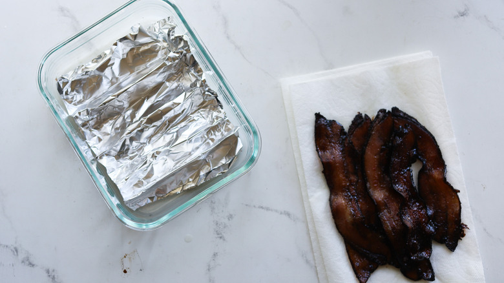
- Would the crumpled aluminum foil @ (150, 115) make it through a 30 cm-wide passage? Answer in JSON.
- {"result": true}
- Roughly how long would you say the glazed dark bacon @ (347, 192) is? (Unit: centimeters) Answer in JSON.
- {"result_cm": 16.6}
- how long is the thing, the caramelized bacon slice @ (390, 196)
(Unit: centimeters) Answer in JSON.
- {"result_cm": 17.1}
